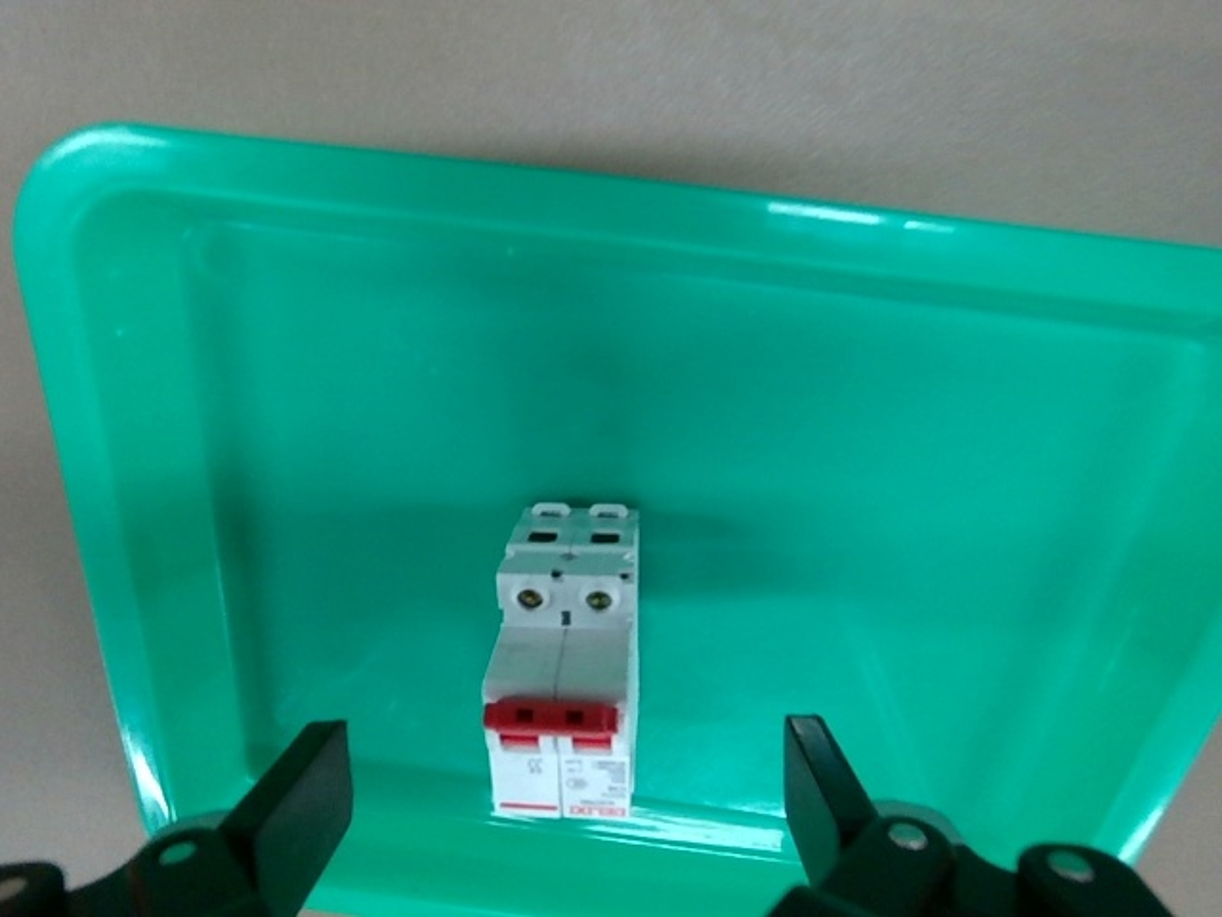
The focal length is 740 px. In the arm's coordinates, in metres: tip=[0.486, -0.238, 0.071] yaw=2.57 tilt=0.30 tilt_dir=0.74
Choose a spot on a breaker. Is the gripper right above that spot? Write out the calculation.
Breaker: at (562, 669)
Where the gripper would land: (573, 690)
Error right in the image ≈ -0.004 m
Error up in the image ≈ 0.000 m
Image right, in the arm's axes = (cos(yaw), sin(yaw)) = (cos(2.57), sin(2.57)) = (-0.841, 0.541)
Image up, in the arm's axes = (-sin(yaw), cos(yaw)) = (-0.541, -0.841)
Move = error right × image right + error up × image up = -0.004 × (-0.841, 0.541) + 0.000 × (-0.541, -0.841) = (0.003, -0.002) m
Goal = tip + move = (0.486, -0.238) + (0.003, -0.002) = (0.489, -0.240) m
Distance to move = √(0.003² + (-0.002)²) = 0.004 m
Lined up (within 0.02 m)? 0.004 < 0.02, so yes
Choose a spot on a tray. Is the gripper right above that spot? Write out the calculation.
Tray: at (913, 447)
Where the gripper would land: (573, 690)
Error right in the image ≈ 0.092 m
Error up in the image ≈ 0.039 m
Image right, in the arm's axes = (cos(yaw), sin(yaw)) = (cos(2.57), sin(2.57)) = (-0.841, 0.541)
Image up, in the arm's axes = (-sin(yaw), cos(yaw)) = (-0.541, -0.841)
Move = error right × image right + error up × image up = 0.092 × (-0.841, 0.541) + 0.039 × (-0.541, -0.841) = (-0.098, 0.017) m
Goal = tip + move = (0.486, -0.238) + (-0.098, 0.017) = (0.388, -0.221) m
Distance to move = √((-0.098)² + 0.017²) = 0.099 m
Lined up (within 0.02 m)? 0.099 ≥ 0.02, so no
